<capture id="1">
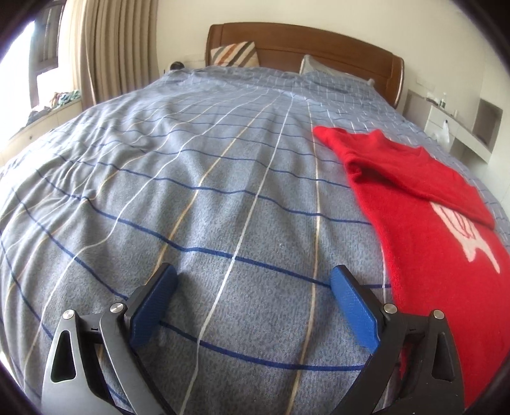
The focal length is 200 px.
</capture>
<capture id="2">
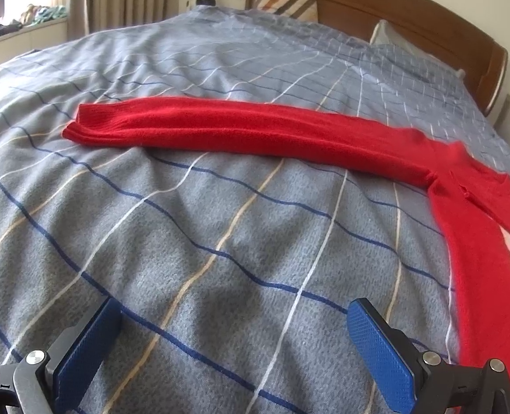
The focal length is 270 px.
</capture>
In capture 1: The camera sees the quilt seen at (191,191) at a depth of 141 mm.
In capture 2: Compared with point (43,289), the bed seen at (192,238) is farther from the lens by 46 mm.
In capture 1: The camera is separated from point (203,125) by 258 mm.
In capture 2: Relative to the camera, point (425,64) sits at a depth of 1104 mm.
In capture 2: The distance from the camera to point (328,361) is 96 mm.
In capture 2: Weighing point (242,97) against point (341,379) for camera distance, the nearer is point (341,379).
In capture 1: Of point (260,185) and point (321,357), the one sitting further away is point (260,185).
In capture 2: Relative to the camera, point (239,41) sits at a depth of 581 mm.
